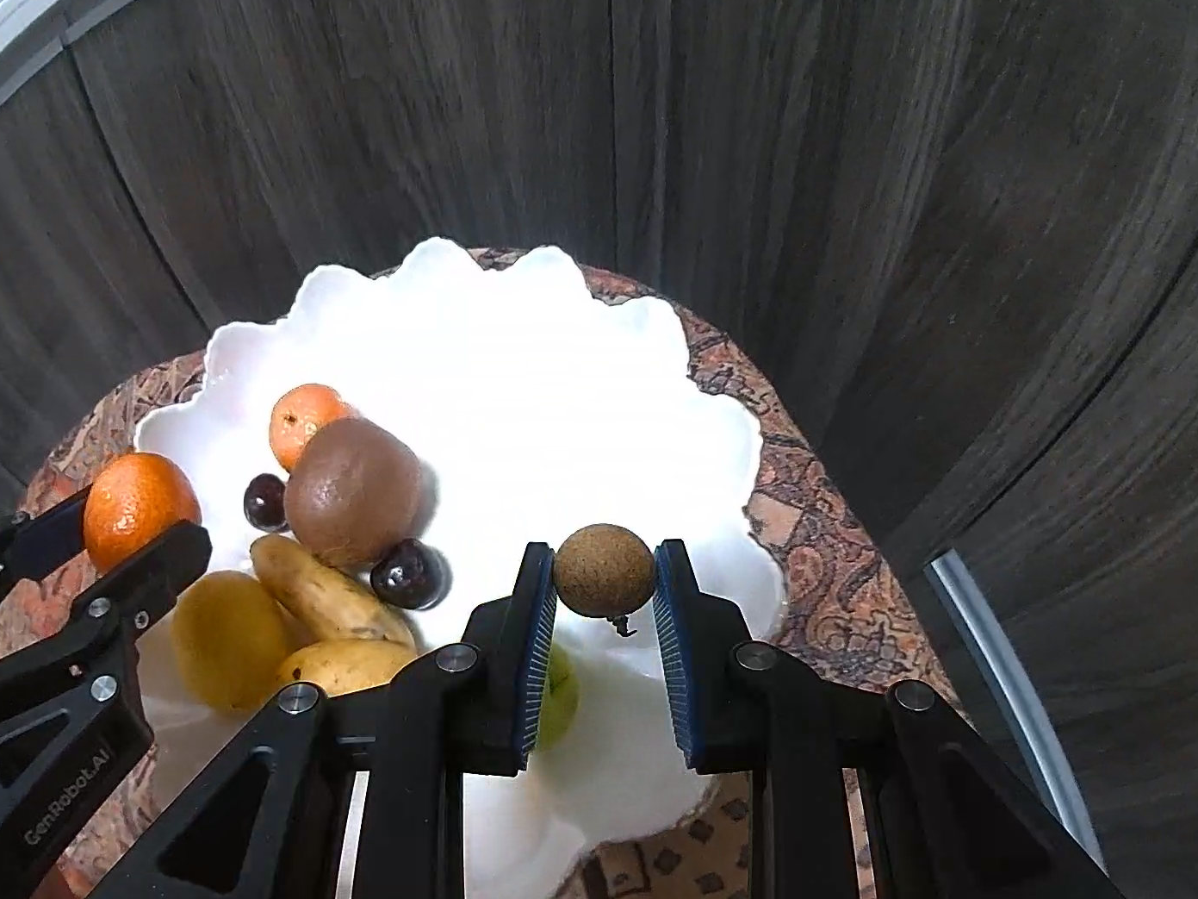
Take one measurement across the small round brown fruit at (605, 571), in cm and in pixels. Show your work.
Real size ≈ 2.0 cm
Edge pixels: (585, 614), (625, 529)
Apparent size = √((625 - 585)² + (614 - 529)²) = 94 px
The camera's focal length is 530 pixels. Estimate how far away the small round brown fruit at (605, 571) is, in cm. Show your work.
Depth = focal length × real size / apparent size = 530 × 2.0 / 94 = 11.3 cm
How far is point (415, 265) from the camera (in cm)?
24.7
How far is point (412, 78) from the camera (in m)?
0.307
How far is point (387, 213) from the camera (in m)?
0.382
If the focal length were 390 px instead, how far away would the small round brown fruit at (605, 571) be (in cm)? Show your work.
Depth = focal length × real size / apparent size = 390 × 2.0 / 94 = 8.3 cm
